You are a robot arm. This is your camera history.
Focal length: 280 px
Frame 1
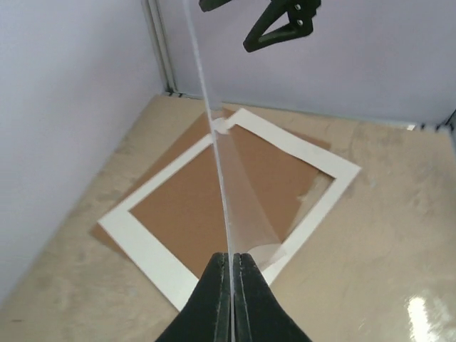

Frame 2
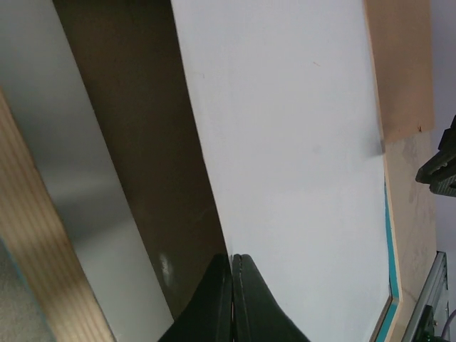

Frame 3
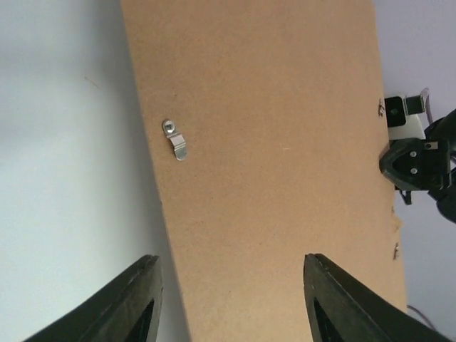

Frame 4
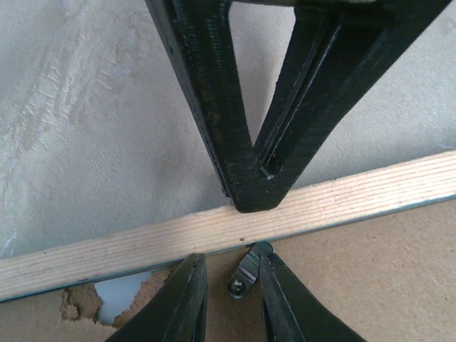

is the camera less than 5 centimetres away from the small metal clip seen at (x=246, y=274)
no
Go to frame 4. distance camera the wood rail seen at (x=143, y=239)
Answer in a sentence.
Looking through the camera, the wood rail seen at (x=143, y=239) is about 10 centimetres away.
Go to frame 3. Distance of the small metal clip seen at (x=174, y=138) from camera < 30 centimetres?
yes
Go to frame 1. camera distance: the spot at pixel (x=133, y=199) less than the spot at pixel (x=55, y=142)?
no
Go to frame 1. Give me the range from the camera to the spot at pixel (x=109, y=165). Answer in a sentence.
The estimated depth of the spot at pixel (x=109, y=165) from the camera is 60 centimetres.
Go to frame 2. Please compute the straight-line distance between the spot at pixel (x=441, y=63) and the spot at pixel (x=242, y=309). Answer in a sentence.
The Euclidean distance from the spot at pixel (x=441, y=63) to the spot at pixel (x=242, y=309) measures 80 centimetres.
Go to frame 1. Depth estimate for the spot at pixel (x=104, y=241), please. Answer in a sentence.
The spot at pixel (x=104, y=241) appears at a camera distance of 48 centimetres.
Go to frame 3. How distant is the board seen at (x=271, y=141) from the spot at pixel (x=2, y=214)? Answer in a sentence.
Measured point to point, the spot at pixel (x=2, y=214) and the board seen at (x=271, y=141) are 15 centimetres apart.
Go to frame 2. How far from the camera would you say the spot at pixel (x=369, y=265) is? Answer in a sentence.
The picture puts the spot at pixel (x=369, y=265) at a depth of 27 centimetres.
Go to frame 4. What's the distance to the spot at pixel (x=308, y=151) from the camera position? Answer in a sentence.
The distance from the camera to the spot at pixel (x=308, y=151) is 8 centimetres.
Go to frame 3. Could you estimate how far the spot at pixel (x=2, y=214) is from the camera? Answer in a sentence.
From the lens, the spot at pixel (x=2, y=214) is about 13 centimetres away.
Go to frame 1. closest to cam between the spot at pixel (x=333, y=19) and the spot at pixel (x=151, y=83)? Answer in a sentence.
Looking at the spot at pixel (x=333, y=19) and the spot at pixel (x=151, y=83), the camera sits closer to the spot at pixel (x=333, y=19).
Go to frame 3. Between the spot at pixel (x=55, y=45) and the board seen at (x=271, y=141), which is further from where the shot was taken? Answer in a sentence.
From the camera's viewpoint, the farther of the board seen at (x=271, y=141) and the spot at pixel (x=55, y=45) is the board seen at (x=271, y=141).
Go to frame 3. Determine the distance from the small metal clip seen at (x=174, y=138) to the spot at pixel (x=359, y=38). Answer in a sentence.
Taking depth into account, the small metal clip seen at (x=174, y=138) and the spot at pixel (x=359, y=38) are 27 centimetres apart.
